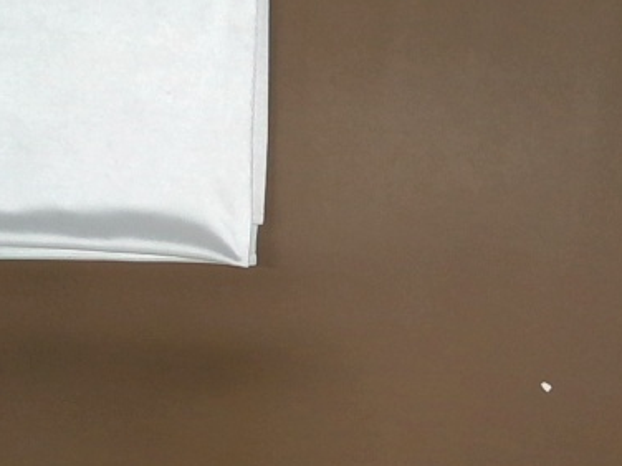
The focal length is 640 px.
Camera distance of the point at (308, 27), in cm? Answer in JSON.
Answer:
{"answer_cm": 58.8}
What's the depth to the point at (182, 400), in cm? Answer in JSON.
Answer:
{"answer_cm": 61.0}
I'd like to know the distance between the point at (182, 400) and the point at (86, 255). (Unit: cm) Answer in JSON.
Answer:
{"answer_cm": 16.5}
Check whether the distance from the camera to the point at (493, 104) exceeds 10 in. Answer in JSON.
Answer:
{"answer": true}
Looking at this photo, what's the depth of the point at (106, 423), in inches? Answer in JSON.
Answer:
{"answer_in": 24.1}
